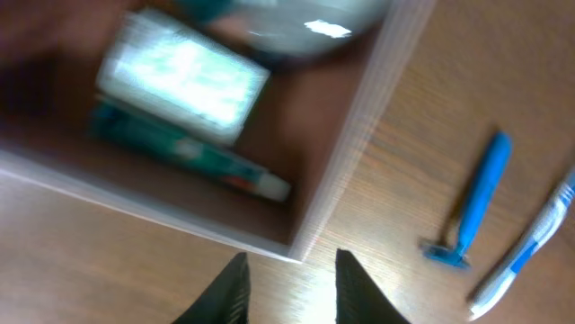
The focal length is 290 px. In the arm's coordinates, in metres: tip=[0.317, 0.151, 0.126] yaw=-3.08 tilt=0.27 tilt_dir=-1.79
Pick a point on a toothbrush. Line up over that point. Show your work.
Toothbrush: at (552, 216)
Where the gripper would land: (272, 179)
Offset right in the image: about 0.231 m
Offset up in the image: about -0.034 m
Image right, in the arm's axes = (cos(yaw), sin(yaw)) = (cos(-3.08), sin(-3.08)) = (-0.998, -0.062)
Image up, in the arm's axes = (-sin(yaw), cos(yaw)) = (0.062, -0.998)
Move = offset right * image right + offset up * image up = 0.231 * (-0.998, -0.062) + (-0.034) * (0.062, -0.998) = (-0.233, 0.020) m
Goal = tip + move = (0.317, 0.151) + (-0.233, 0.020) = (0.084, 0.171) m
Length of the move = sqrt((-0.233)^2 + 0.020^2) = 0.234 m
Lined up before the move (within 0.02 m)? 0.234 >= 0.02, so no
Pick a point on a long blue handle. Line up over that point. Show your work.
Long blue handle: at (496, 157)
Where the gripper would land: (272, 179)
Offset right in the image: about 0.173 m
Offset up in the image: about 0.015 m
Image right, in the arm's axes = (cos(yaw), sin(yaw)) = (cos(-3.08), sin(-3.08)) = (-0.998, -0.062)
Image up, in the arm's axes = (-sin(yaw), cos(yaw)) = (0.062, -0.998)
Move = offset right * image right + offset up * image up = 0.173 * (-0.998, -0.062) + 0.015 * (0.062, -0.998) = (-0.172, -0.026) m
Goal = tip + move = (0.317, 0.151) + (-0.172, -0.026) = (0.145, 0.125) m
Length of the move = sqrt((-0.172)^2 + (-0.026)^2) = 0.174 m
Lined up before the move (within 0.02 m)? 0.174 >= 0.02, so no
